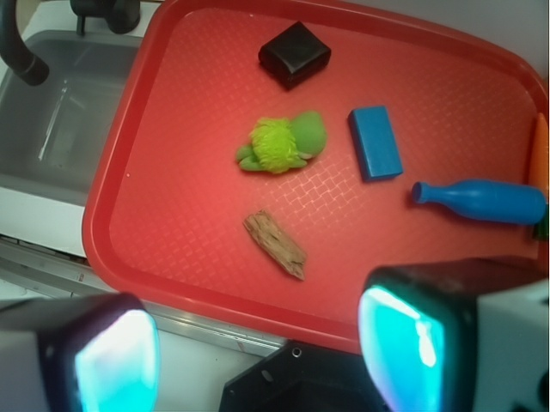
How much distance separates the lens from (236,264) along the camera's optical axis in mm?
229

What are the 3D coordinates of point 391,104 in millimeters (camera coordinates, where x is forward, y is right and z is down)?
(246, 116, -94)

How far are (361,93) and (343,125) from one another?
0.04 metres

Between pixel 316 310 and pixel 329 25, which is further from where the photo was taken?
pixel 329 25

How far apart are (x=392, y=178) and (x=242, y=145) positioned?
0.13 m

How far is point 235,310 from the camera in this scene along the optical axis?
0.696ft

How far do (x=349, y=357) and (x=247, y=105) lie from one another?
0.725 feet

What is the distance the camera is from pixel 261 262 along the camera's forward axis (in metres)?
0.23

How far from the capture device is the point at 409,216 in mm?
230

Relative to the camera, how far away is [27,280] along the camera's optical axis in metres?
0.23

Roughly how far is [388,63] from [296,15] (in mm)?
97

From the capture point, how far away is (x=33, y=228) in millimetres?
241

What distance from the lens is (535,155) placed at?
0.744 ft

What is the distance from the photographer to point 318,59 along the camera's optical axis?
235mm

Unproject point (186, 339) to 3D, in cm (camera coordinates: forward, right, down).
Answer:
(22.2, -6.0, 10.3)

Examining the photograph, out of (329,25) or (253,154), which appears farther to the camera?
(329,25)

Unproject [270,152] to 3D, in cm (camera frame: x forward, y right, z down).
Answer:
(20.9, 0.7, -4.3)

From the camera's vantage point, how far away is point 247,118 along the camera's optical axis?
0.25 m

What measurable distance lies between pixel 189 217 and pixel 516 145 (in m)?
0.30

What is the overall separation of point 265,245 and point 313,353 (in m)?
0.09
